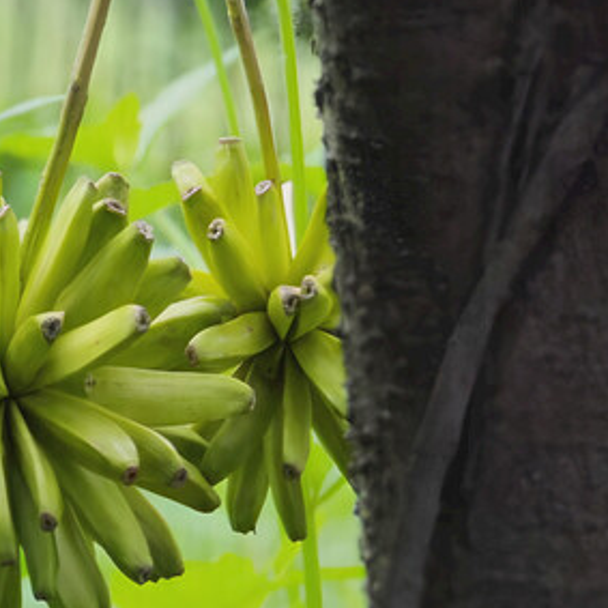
Quick one: the thin twig at column 465, row 379 or the single green banana at column 168, row 396, which is farther out from the camera? The single green banana
Compute the depth of the green fruit bunch at column 9, row 402 in camera coordinates. Report lengths in centimetres. A rough figure will do. Spell it out. Seventy-four centimetres
What distance is there between the single green banana at column 168, row 396 and the green fruit bunch at column 9, row 402, in centimetres? A rough figure will do. Spell it out. Four centimetres
